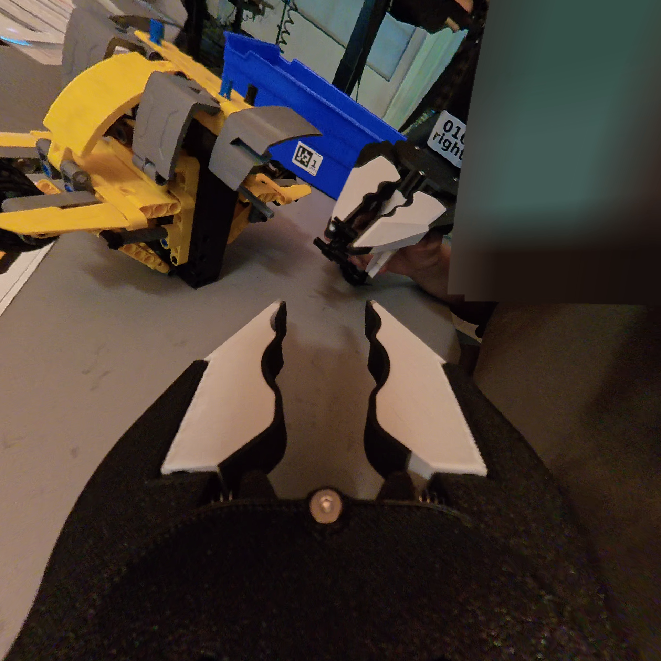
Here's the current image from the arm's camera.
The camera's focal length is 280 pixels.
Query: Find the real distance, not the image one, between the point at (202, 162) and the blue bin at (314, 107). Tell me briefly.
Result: ~29.6 cm
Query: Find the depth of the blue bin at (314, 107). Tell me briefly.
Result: Estimated at 36.2 cm.
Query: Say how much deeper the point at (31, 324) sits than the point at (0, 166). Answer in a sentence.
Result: The gap is 3.6 cm.
